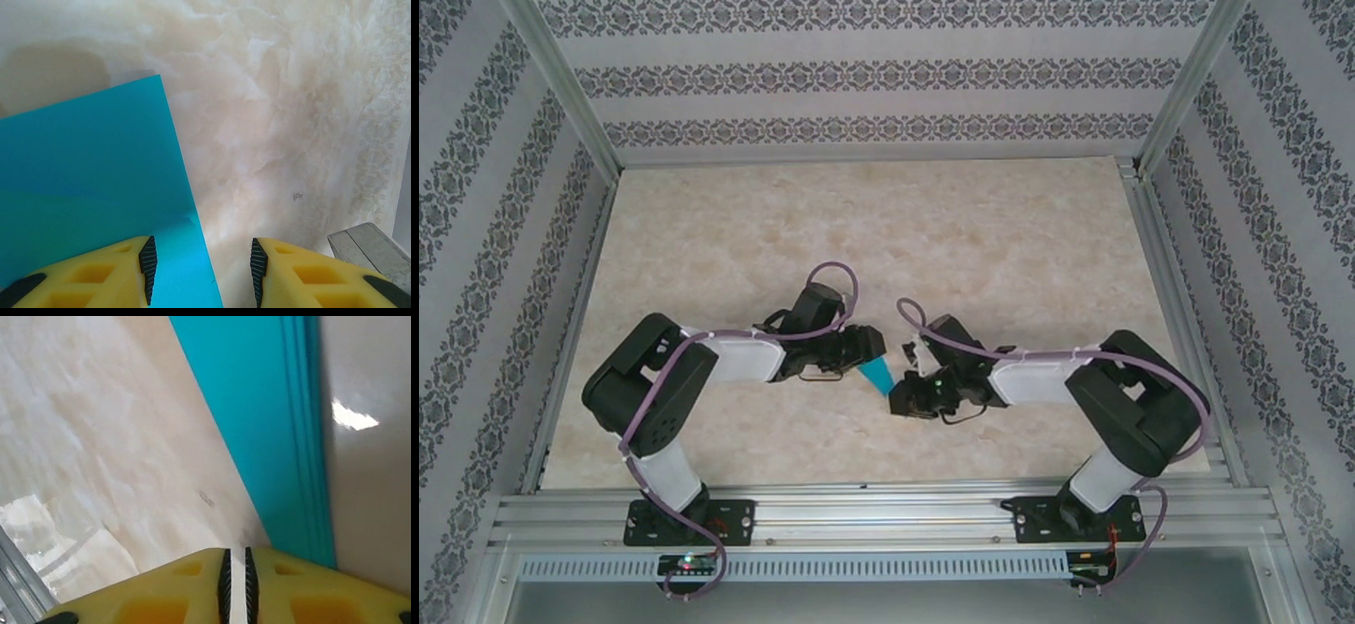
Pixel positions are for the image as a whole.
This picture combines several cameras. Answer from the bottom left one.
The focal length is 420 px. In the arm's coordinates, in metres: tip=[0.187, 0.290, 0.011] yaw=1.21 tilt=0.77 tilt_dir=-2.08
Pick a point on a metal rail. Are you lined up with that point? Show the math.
Metal rail: at (2, 576)
Spot straight below the gripper: (252, 559)
Gap right in the image ≈ -0.231 m
Gap up in the image ≈ -0.144 m
Image right, in the arm's axes = (cos(yaw), sin(yaw)) = (cos(1.21), sin(1.21)) = (0.353, 0.936)
Image up, in the arm's axes = (-sin(yaw), cos(yaw)) = (-0.936, 0.353)
Move = gap right · image right + gap up · image up = -0.231 · (0.353, 0.936) + (-0.144) · (-0.936, 0.353) = (0.053, -0.267) m
New position = tip + move = (0.187, 0.290) + (0.053, -0.267) = (0.240, 0.023) m
Distance to move = √(0.053² + (-0.267)²) = 0.272 m
Lined up (within 0.02 m)? 0.272 ≥ 0.02, so no
